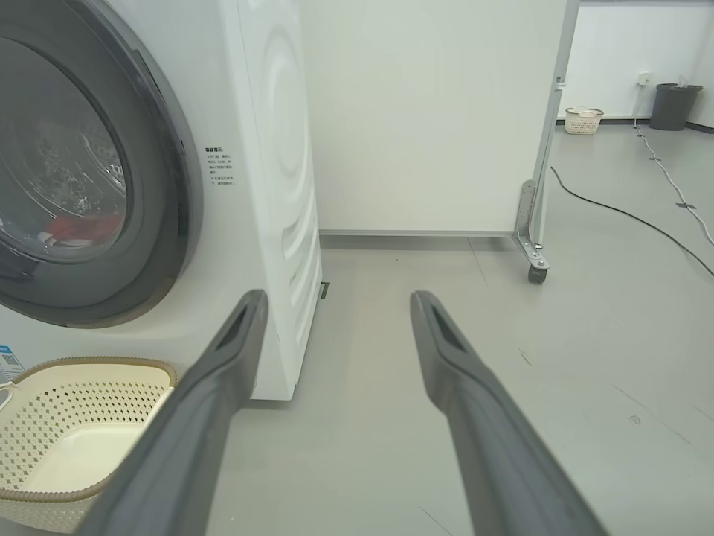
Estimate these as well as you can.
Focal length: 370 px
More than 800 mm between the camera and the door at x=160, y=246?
No
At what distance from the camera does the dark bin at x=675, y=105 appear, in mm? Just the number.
2135
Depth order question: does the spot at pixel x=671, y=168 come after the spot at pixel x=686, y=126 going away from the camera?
No
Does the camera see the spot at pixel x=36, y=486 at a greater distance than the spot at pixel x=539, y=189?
No
